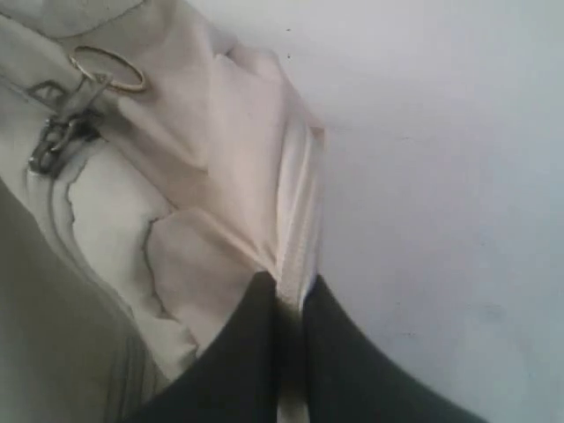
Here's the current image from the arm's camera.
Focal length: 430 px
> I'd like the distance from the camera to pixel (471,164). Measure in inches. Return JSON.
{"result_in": 13.1}
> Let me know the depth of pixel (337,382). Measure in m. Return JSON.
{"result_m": 0.070}
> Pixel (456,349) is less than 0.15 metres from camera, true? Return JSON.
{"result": false}
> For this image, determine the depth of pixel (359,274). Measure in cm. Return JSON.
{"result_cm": 30.4}
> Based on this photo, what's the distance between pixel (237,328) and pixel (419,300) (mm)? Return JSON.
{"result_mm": 244}
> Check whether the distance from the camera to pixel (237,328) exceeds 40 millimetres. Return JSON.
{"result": true}
